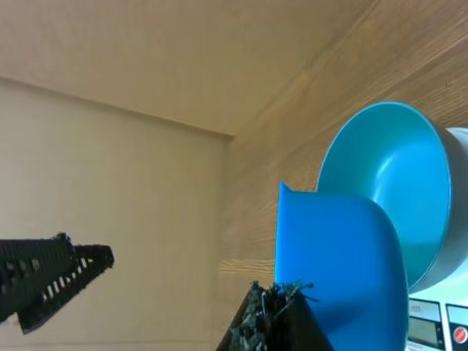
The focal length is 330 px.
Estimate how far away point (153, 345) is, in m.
0.892
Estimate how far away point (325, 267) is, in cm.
10.7
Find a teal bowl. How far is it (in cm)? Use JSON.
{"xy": [396, 163], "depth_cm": 33.8}
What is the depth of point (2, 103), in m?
0.749
